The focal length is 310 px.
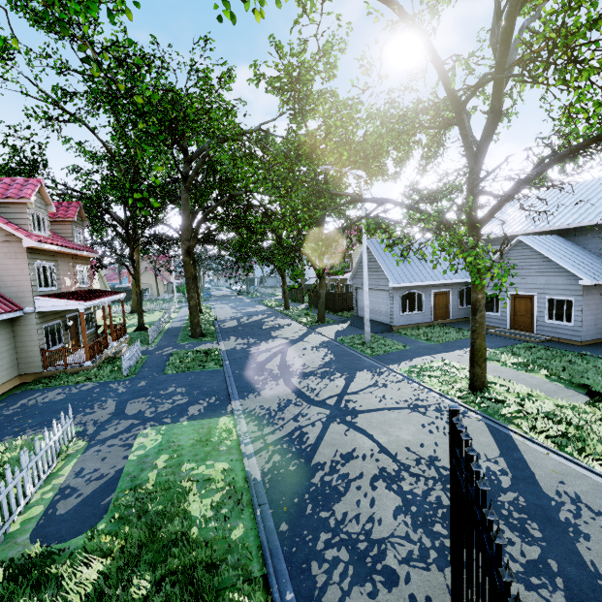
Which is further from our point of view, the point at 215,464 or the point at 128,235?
the point at 128,235

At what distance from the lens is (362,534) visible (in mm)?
5462

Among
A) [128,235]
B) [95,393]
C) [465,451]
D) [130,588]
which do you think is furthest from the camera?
[128,235]

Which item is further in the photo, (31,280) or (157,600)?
(31,280)

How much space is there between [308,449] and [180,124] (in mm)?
18643

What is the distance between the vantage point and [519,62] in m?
7.47

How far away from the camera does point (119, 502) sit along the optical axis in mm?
6484

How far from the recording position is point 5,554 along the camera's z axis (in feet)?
17.8

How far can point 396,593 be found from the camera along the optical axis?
4453mm

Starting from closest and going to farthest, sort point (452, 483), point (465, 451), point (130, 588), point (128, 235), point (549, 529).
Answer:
point (465, 451) → point (452, 483) → point (130, 588) → point (549, 529) → point (128, 235)

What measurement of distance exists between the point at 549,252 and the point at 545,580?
1620cm

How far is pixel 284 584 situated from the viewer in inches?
186

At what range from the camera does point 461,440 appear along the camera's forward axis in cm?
336

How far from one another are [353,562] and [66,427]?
798 cm

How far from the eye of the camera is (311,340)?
805 inches

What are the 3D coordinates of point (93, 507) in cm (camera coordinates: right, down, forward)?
(-424, 422, 641)

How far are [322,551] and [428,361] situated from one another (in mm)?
11003

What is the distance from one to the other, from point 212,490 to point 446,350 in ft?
43.7

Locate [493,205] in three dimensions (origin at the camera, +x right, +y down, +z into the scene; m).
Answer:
(5.96, -2.94, 9.52)

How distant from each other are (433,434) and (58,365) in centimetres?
1636

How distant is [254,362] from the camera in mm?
16295

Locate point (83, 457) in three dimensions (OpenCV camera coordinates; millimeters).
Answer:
(-5645, 4055, 8138)
